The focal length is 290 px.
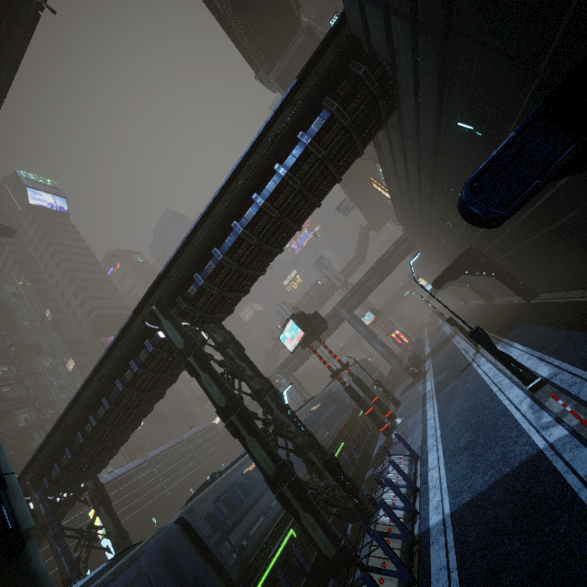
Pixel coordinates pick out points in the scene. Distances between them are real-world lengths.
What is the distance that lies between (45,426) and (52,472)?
33181 mm

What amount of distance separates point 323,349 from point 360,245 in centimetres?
2448

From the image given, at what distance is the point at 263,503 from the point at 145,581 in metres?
13.3

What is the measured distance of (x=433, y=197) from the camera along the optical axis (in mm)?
17750

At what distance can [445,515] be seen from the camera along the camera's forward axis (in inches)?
307

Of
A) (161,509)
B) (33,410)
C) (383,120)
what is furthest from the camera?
(33,410)

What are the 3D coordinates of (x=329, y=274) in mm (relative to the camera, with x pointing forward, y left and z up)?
(65188, -8047, 4176)

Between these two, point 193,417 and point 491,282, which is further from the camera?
point 193,417

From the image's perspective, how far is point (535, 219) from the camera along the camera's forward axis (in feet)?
36.4

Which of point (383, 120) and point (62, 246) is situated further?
point (62, 246)

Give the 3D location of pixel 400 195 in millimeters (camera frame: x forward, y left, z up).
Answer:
(22625, -8237, 7530)

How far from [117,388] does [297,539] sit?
33.6 ft

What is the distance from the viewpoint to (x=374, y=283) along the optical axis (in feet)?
127

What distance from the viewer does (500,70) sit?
693 cm

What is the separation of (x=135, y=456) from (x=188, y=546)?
48932 millimetres

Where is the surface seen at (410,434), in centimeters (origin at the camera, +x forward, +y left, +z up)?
(1548, -617, -743)

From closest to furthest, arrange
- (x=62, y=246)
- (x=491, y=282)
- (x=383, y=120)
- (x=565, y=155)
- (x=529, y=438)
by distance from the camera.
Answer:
1. (x=565, y=155)
2. (x=529, y=438)
3. (x=383, y=120)
4. (x=491, y=282)
5. (x=62, y=246)

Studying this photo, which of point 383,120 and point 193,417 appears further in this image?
point 193,417

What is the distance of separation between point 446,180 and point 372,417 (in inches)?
537

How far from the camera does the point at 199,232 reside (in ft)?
38.7

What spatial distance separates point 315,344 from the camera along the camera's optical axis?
1639 inches

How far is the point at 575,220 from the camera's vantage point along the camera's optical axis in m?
9.23

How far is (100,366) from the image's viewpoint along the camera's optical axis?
13641 millimetres
